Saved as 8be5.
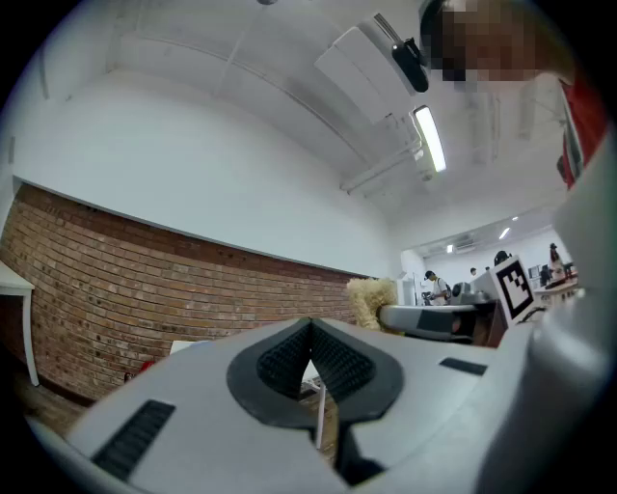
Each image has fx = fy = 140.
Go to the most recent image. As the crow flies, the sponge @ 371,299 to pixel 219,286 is 3.8 feet.
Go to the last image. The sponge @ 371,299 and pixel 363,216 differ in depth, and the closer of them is the sponge @ 371,299.
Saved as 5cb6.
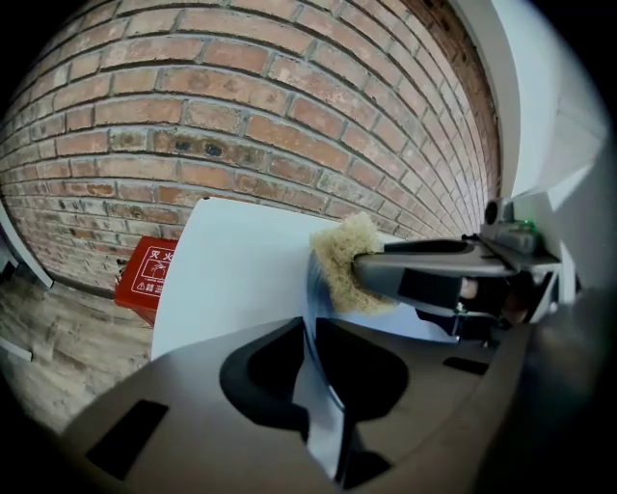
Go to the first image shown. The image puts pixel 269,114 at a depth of 4.9 feet.
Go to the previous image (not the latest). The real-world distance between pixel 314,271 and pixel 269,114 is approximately 7.0 feet.
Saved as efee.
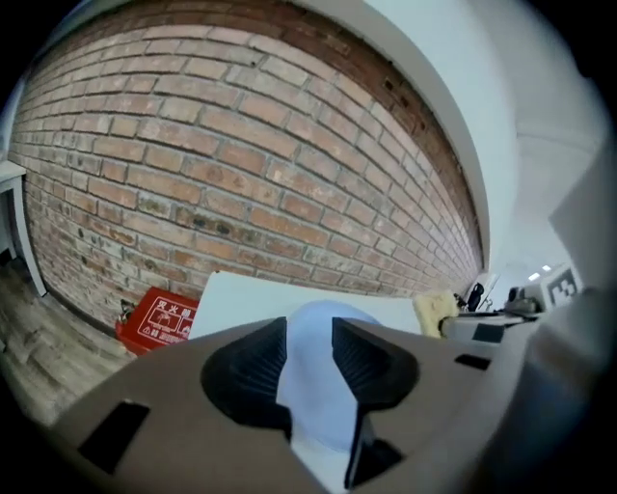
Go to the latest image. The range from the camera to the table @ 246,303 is 0.8 feet.
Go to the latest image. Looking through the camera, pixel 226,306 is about 0.7 feet away.
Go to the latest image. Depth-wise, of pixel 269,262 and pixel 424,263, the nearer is pixel 269,262.
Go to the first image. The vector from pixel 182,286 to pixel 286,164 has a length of 5.4 feet.
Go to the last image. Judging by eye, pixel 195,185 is 0.9 feet from the camera.
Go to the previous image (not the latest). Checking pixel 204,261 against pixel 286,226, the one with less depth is pixel 204,261.
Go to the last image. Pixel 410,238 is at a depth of 1.9 feet.
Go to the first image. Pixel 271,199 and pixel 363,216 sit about 6.3 feet from each other.
